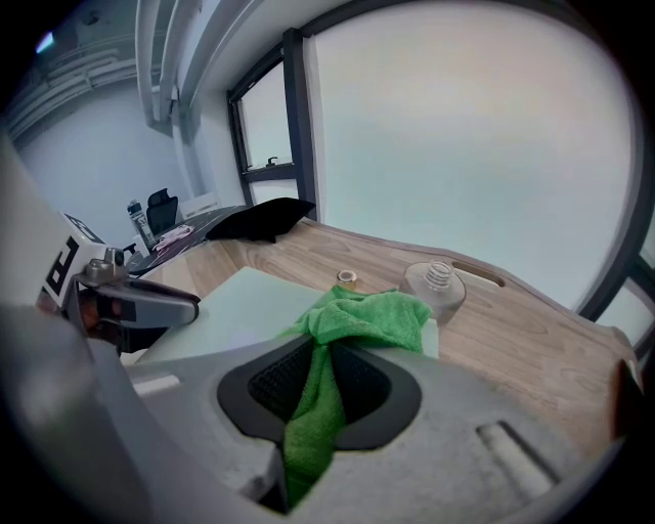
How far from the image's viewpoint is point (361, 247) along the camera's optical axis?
336 millimetres

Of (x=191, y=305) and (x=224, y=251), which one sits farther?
(x=224, y=251)

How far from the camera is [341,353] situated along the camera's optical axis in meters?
0.09

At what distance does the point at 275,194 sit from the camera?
45.07 inches

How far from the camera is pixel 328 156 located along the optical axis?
0.76m

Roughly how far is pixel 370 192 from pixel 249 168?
3.965 ft

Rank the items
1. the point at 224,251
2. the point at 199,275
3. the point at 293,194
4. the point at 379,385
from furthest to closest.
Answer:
the point at 293,194 → the point at 224,251 → the point at 199,275 → the point at 379,385

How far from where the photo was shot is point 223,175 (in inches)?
46.04

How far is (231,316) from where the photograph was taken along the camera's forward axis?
135 millimetres

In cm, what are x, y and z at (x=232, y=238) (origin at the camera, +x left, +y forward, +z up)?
(28.1, 43.0, 6.4)

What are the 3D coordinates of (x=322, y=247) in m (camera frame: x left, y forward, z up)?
(0.006, 0.348, 0.029)

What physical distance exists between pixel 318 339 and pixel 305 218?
45.9 cm

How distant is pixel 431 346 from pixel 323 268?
0.21 meters

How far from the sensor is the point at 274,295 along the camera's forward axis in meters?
0.16

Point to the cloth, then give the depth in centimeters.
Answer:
(359, 317), 9.4 centimeters

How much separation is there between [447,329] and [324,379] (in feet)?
0.56

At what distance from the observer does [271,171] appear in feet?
3.33
